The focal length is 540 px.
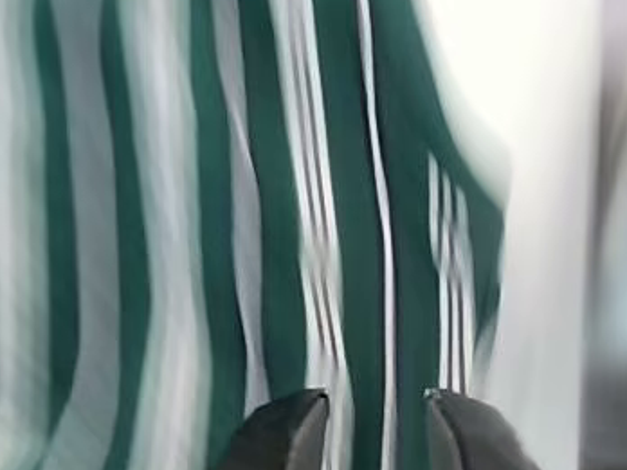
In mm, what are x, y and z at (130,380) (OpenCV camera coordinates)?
(-44, 35, 130)

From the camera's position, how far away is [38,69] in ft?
0.476

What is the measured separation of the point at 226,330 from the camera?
0.452 feet

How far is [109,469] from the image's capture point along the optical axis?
123 millimetres

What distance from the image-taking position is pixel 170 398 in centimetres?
12.8

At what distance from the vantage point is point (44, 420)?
4.94 inches

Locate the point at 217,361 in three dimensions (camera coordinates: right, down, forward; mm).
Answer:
(-24, 31, 134)

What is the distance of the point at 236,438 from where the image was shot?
0.233ft

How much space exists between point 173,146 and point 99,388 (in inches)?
2.41

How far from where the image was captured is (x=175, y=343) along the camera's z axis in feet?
0.436

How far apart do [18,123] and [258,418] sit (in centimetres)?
10.2

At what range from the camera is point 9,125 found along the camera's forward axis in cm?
14.2

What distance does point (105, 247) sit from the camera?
0.450ft

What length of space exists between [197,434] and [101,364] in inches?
1.11

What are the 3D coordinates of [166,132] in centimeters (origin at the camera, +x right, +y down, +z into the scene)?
(-3.6, -2.4, 14.5)
